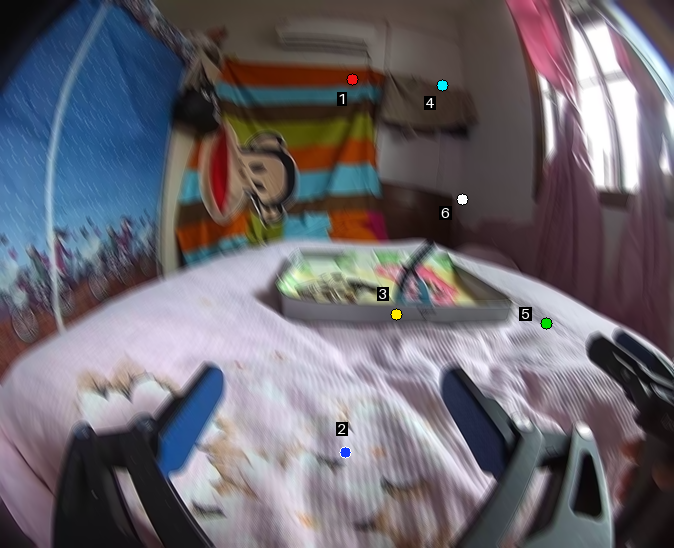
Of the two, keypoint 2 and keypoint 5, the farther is keypoint 5.
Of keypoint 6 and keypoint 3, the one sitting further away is keypoint 6.
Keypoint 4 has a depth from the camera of 151.0 cm.
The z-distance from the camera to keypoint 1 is 151.6 cm.
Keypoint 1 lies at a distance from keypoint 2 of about 225.1 cm.
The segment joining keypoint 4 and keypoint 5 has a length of 225.2 cm.
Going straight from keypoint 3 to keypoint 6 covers 191.0 cm.
